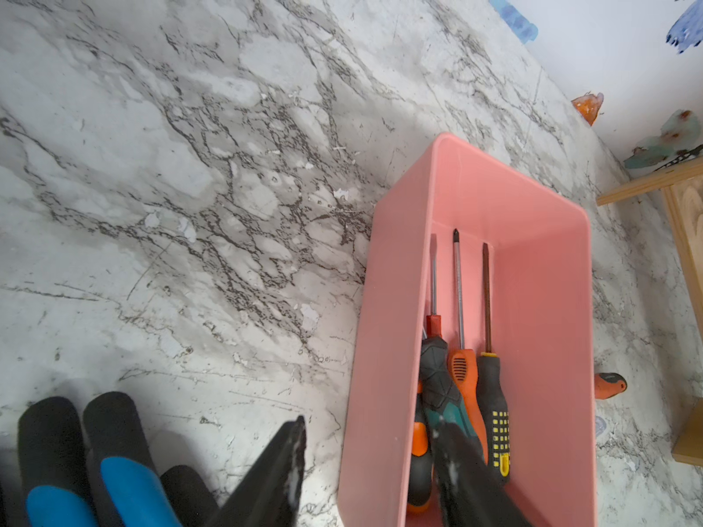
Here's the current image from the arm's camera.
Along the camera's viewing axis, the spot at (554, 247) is 22.7 cm out.
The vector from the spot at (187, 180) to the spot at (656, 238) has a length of 66.2 cm.
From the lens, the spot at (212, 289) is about 18.2 cm away.
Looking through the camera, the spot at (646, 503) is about 35.2 cm away.
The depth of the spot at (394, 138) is 25.6 cm.
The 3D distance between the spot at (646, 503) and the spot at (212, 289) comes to 56.4 cm.
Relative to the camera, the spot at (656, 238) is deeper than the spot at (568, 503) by 28.3 cm.
